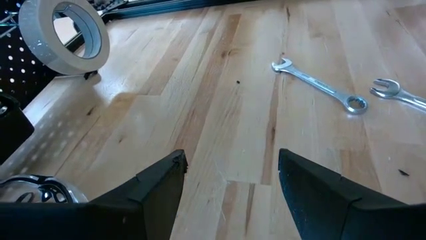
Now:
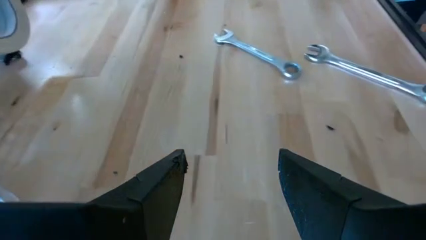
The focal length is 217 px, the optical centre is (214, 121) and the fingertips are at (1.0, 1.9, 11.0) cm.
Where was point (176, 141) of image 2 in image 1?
[230, 166]
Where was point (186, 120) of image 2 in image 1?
[241, 146]
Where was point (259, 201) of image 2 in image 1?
out of view
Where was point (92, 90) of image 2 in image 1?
[154, 108]
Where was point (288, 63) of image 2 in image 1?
[352, 97]
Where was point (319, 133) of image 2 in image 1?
[390, 176]
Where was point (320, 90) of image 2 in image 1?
[390, 129]
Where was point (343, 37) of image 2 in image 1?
[418, 72]
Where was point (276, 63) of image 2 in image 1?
[338, 96]
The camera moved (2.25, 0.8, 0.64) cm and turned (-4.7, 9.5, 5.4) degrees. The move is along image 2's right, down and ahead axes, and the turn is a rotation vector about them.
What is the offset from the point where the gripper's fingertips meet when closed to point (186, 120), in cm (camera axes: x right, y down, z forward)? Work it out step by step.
Same point in image 1: (241, 146)
Lens distortion: small
Corrected for the turn = (241, 146) rotated by (4.7, -9.5, -5.4) degrees = (206, 127)
Parallax in x = 206 − 186 = 20 px
Pixels from centre = 206 − 214 = -8 px
Depth = (focal length × move right − pixels from centre × move ahead) ÷ parallax = (217 × 2.25 − (-8) × 0.64) ÷ 20 = (488.25 − (-5.12)) ÷ 20 = 493.37 ÷ 20 = 24.7 cm
Right of the camera = (x − centre x) × depth ÷ focal length = (186 − 214) × 24.7 ÷ 217 = -3.2 cm
Down from the camera = (y − centre y) × depth ÷ focal length = (120 − 121) × 24.7 ÷ 217 = -0.1 cm
From the fingertips = (right, down, depth) − fingertips = (-3.2, -0.1, 24.7) − (1.0, 1.9, 11.0) = (-4.2, -2.0, 13.7) cm
Between the fingers? no
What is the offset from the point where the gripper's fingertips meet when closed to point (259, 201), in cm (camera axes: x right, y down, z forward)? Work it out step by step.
Same point in image 1: out of view, so can't triangulate
Estimated depth ≈ 17.6 cm
Right of the camera = (x − centre x) × depth ÷ focal length = (259 − 214) × 17.6 ÷ 217 = 3.6 cm
Down from the camera = (y − centre y) × depth ÷ focal length = (201 − 121) × 17.6 ÷ 217 = 6.5 cm
From the fingertips = (right, down, depth) − fingertips = (3.6, 6.5, 17.6) − (1.0, 1.9, 11.0) = (2.6, 4.6, 6.6) cm
Between the fingers? no
